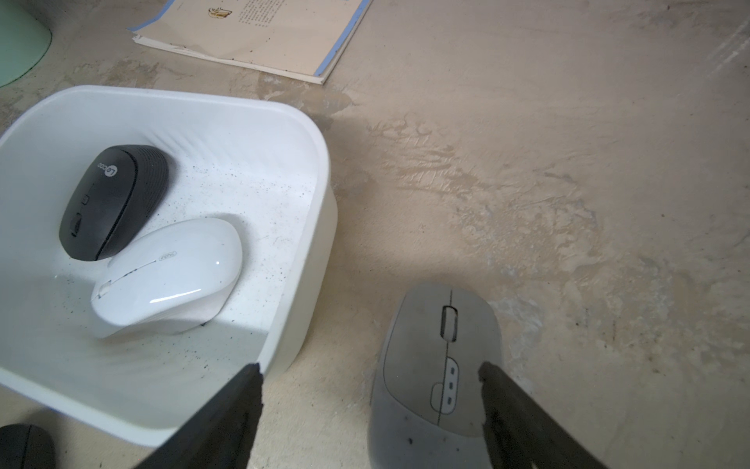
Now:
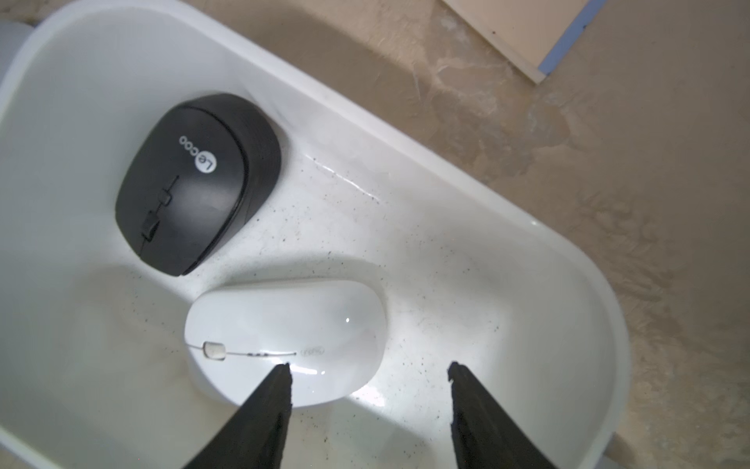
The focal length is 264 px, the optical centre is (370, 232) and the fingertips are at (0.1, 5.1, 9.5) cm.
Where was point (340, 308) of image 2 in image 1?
[195, 229]
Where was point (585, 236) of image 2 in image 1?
[381, 147]
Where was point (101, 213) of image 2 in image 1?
[49, 233]
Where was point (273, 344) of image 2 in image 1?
[141, 262]
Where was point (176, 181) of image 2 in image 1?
[92, 187]
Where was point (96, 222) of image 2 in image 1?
[44, 239]
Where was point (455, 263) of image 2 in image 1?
[293, 193]
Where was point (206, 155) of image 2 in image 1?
[111, 167]
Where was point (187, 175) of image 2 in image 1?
[99, 181]
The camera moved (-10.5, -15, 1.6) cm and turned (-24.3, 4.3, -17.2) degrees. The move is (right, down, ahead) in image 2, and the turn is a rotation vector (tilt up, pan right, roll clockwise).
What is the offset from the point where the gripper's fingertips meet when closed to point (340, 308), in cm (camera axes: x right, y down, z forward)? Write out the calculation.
In image 1: (195, 229)
Lens distortion: small
Corrected for the turn = (195, 229) rotated by (24.3, -4.3, 17.2) degrees = (164, 36)
Shift in y = 36 - 308 = -272 px
Pixels from centre = 36 - 232 = -196 px
Depth = (focal length × move down - pixels from centre × move ahead) / shift = (264 × (-15) - (-196) × 1.6) / (-272) = (-3960 - (-313.6)) / (-272) = -3646.4 / (-272) = 13.4 cm
Right of the camera ≈ -1.6 cm
Down from the camera ≈ 3.6 cm
Offset = (right, down, depth) - fingertips = (-1.6, 3.6, 13.4) - (0.1, 5.1, 9.5) = (-1.7, -1.5, 3.9) cm
Would closing now pinch that exact spot? no
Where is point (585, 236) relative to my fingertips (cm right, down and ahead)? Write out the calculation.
In image 1: (381, 147)
Lens distortion: small
Corrected for the turn = (381, 147) rotated by (24.3, -4.3, 17.2) degrees = (413, 3)
Shift in y = 3 - 236 = -233 px
Pixels from centre = 3 - 232 = -229 px
Depth = (focal length × move down - pixels from centre × move ahead) / shift = (264 × (-15) - (-229) × 1.6) / (-233) = (-3960 - (-366.4)) / (-233) = -3593.6 / (-233) = 15.4 cm
Right of the camera = (x - centre x) × depth / focal length = (585 - 370) × 15.4 / 264 = 12.5 cm
Down from the camera = (y - centre y) × depth / focal length = (236 - 232) × 15.4 / 264 = 0.2 cm
Offset = (right, down, depth) - fingertips = (12.5, 0.2, 15.4) - (0.1, 5.1, 9.5) = (12.4, -4.9, 5.9) cm
Would closing now pinch that exact spot? no
